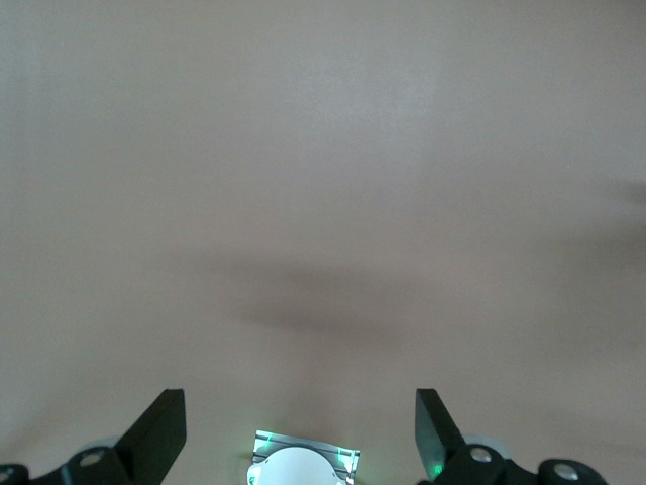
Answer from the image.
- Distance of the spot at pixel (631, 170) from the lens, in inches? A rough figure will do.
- about 23 in
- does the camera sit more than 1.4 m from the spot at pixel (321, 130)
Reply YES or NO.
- NO
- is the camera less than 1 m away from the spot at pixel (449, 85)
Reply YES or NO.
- YES
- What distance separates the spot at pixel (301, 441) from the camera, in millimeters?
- about 713 mm
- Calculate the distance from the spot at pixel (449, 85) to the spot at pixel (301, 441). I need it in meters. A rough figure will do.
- about 0.65 m
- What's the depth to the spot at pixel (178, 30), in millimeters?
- about 583 mm
